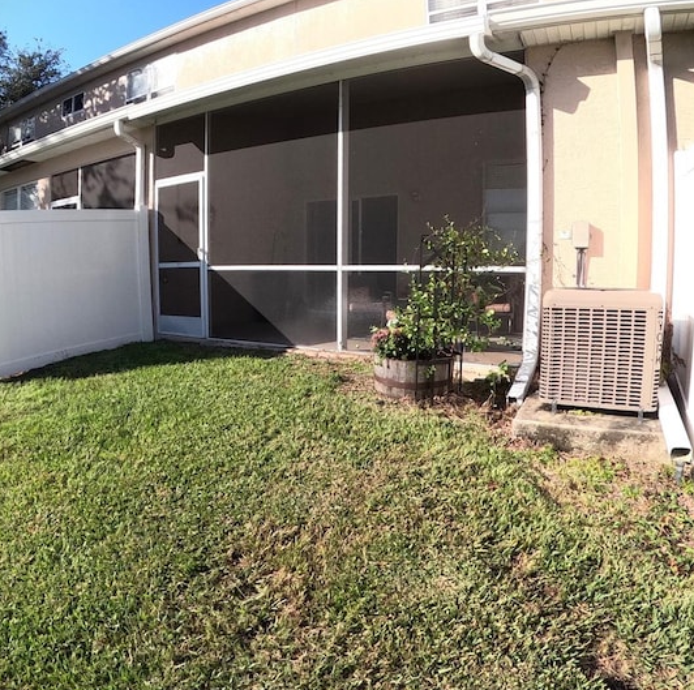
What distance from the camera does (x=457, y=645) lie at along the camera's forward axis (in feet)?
6.30

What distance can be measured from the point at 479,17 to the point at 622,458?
3562 millimetres

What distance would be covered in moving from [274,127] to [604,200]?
3.72 metres

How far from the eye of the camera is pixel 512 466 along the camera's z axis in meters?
3.04

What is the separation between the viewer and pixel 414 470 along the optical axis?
9.92ft

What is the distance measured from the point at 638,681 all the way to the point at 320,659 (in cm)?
109

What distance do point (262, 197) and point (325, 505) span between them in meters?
4.47

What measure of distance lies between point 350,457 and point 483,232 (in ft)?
9.06

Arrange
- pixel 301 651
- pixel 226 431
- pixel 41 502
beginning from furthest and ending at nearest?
pixel 226 431, pixel 41 502, pixel 301 651

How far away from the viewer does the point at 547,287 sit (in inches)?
183

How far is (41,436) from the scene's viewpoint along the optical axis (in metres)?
3.82

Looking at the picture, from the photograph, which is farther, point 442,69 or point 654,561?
point 442,69

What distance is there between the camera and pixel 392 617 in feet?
6.72

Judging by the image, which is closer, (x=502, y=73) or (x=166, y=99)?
(x=502, y=73)

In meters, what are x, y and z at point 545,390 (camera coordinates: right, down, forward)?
(1.35, 0.31, 3.53)

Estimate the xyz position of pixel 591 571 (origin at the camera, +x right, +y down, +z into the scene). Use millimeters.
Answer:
(1052, 973, 2261)

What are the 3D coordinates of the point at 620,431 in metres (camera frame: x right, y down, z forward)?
(1.67, 0.52, 3.17)

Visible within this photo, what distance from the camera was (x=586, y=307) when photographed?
3346mm

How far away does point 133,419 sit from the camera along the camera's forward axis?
399 centimetres

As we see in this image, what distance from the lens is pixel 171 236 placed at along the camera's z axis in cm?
715

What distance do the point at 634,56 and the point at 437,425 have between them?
3.52 m

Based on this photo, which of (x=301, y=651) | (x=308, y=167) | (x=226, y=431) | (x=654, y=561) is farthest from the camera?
(x=308, y=167)
